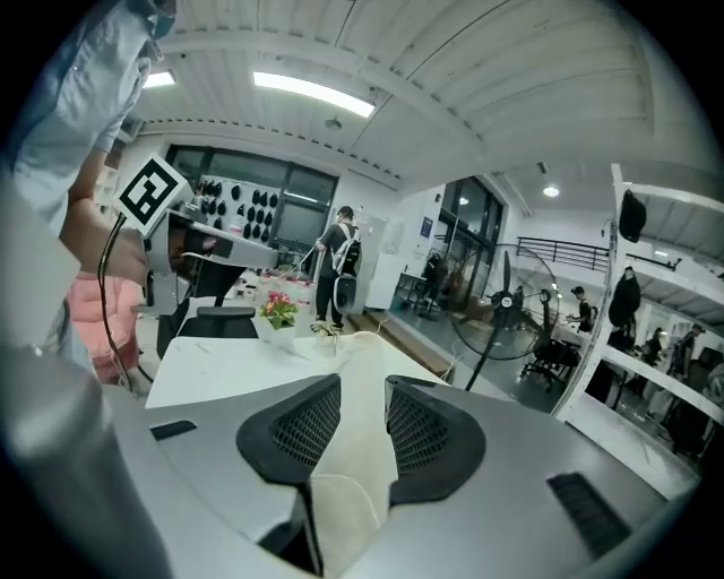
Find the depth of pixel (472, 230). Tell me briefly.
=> Around 4.63 m.
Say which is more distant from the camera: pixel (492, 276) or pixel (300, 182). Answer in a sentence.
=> My answer is pixel (300, 182).
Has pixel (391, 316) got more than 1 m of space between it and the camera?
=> yep
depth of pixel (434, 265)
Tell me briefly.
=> Close to 3.79 m.
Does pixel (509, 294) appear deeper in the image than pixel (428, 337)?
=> nope
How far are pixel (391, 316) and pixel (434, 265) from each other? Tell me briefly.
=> 1.77 m
